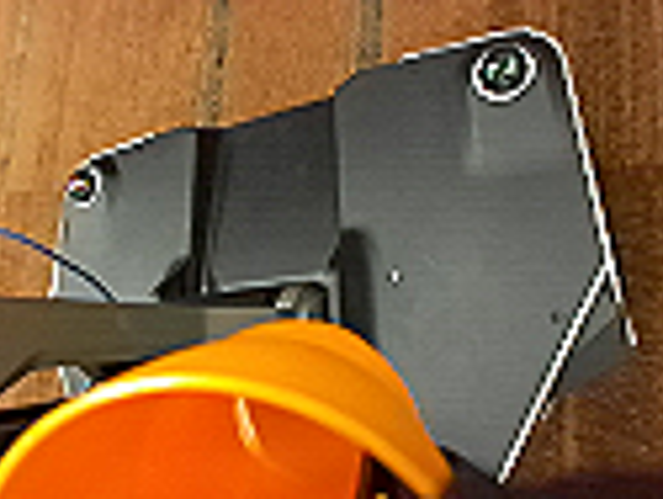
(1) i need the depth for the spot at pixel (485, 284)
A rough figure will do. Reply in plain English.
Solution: Estimated at 17 inches.
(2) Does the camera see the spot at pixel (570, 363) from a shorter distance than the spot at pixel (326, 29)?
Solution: Yes.
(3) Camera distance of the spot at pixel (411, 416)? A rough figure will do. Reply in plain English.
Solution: Somewhere near 4 inches.
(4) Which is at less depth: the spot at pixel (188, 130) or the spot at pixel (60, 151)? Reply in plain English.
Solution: the spot at pixel (188, 130)
